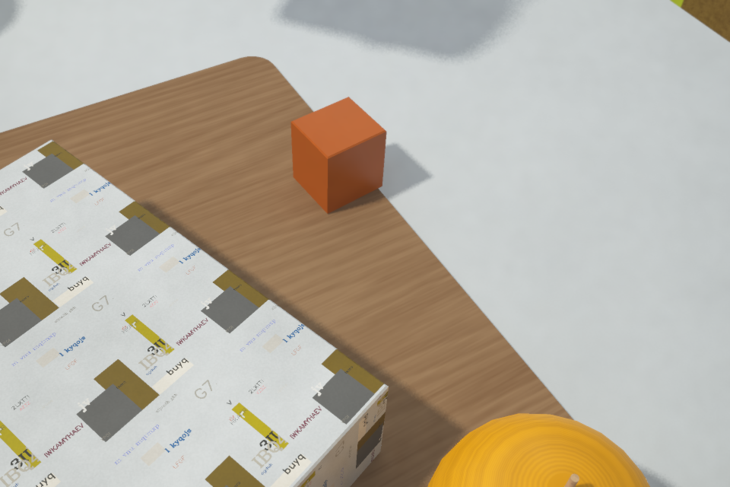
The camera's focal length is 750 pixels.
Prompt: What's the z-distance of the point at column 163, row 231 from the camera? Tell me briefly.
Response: 315 mm, roughly.

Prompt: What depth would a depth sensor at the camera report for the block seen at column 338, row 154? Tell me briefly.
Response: 371 mm.

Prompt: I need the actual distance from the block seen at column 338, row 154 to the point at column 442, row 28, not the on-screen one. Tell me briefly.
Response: Straight line: 193 mm.

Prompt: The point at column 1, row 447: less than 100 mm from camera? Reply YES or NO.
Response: NO

